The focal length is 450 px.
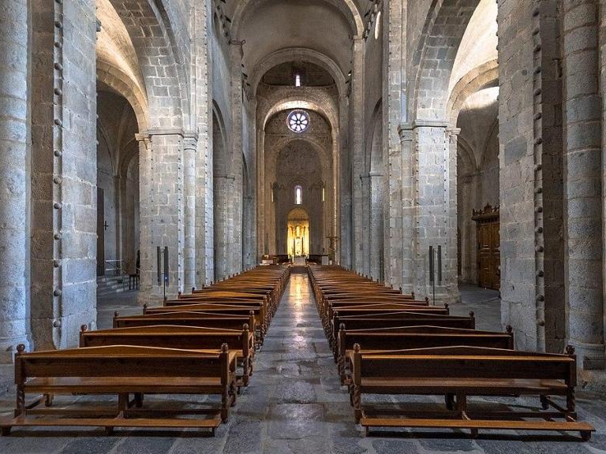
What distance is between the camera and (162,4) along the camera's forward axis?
9605 mm

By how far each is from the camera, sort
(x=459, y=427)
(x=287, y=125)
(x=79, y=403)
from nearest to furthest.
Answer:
(x=459, y=427), (x=79, y=403), (x=287, y=125)

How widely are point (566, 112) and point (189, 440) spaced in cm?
486

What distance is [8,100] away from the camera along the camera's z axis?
180 inches

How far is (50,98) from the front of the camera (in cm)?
482

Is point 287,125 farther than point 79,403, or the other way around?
point 287,125

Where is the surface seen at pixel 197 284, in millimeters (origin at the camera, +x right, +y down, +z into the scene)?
(-2923, 1608, 12566)

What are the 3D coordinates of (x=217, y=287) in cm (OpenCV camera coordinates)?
(-178, 125, 940)

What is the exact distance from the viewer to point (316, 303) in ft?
38.4

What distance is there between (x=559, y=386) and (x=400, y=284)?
8.60 metres

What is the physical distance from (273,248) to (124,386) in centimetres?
3269

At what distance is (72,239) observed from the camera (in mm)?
5051

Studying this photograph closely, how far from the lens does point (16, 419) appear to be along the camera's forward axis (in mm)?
3345

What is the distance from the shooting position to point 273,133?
113 feet

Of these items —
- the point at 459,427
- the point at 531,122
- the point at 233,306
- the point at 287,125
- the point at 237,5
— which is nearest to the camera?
the point at 459,427

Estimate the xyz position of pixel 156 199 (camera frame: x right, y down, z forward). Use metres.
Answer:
(-3.75, -0.72, 11.60)

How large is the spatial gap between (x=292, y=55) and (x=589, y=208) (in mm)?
23638

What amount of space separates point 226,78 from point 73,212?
15.1 meters

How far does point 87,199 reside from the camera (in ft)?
17.8

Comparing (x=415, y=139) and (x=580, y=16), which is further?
(x=415, y=139)

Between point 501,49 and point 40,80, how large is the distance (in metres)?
5.53

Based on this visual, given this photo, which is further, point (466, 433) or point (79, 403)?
point (79, 403)

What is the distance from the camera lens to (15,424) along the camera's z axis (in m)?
3.29
